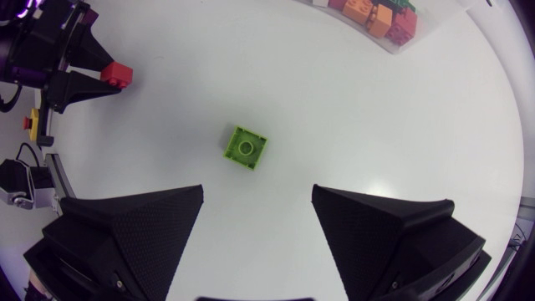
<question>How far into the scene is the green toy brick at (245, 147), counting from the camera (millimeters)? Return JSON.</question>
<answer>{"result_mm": 176}</answer>
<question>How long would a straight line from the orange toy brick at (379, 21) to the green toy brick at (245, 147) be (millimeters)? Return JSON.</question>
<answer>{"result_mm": 198}</answer>
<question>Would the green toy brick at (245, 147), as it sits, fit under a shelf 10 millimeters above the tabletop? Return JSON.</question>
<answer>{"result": false}</answer>
